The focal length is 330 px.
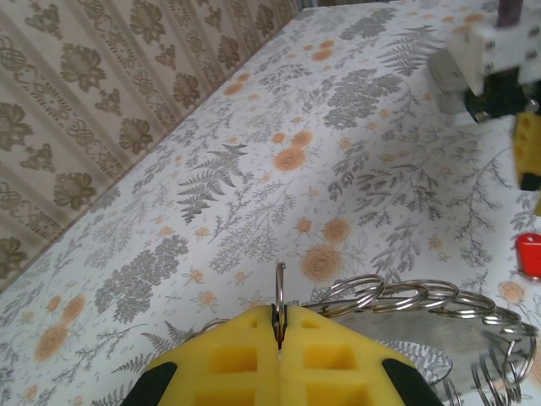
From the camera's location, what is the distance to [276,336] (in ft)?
0.244

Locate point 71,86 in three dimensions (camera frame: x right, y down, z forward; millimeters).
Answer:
(-312, -180, 504)

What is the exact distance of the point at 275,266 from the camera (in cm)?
35.2

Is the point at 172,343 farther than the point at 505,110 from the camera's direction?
Yes

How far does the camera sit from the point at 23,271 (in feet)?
1.657

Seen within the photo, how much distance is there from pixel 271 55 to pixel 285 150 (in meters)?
0.322

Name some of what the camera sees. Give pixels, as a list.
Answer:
- keyring (397, 296)

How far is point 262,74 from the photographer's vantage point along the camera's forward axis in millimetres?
647

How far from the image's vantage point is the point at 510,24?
15.5cm

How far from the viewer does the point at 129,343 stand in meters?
0.347

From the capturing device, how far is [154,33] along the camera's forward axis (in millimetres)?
581

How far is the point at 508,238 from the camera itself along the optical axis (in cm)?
29.4

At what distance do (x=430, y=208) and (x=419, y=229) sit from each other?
0.029 m

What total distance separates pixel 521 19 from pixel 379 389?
0.602 ft

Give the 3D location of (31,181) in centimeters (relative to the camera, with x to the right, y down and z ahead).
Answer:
(-36.8, -3.4, 49.6)

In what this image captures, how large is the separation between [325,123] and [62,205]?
44.5 cm

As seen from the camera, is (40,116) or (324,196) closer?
(324,196)

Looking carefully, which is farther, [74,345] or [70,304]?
[70,304]
